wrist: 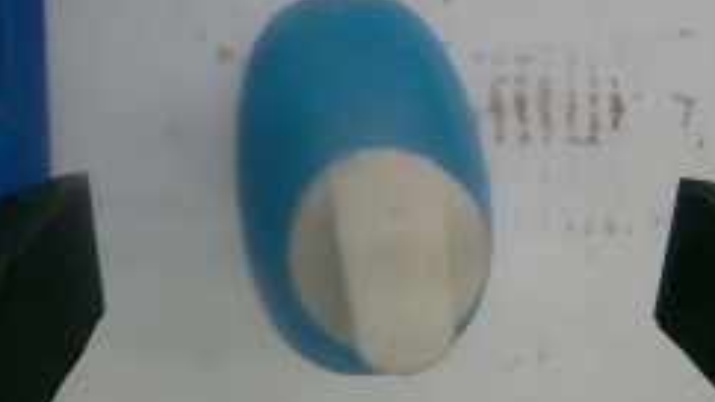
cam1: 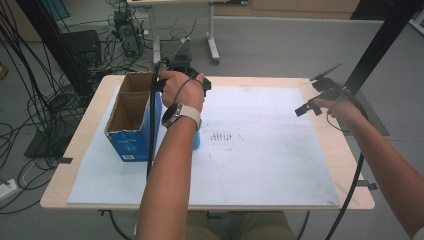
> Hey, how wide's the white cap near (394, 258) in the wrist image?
The estimated width of the white cap near (394, 258) in the wrist image is 1.2in.
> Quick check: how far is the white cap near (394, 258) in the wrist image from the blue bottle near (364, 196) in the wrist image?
A straight line from the white cap near (394, 258) in the wrist image to the blue bottle near (364, 196) in the wrist image would be 0.4in long.
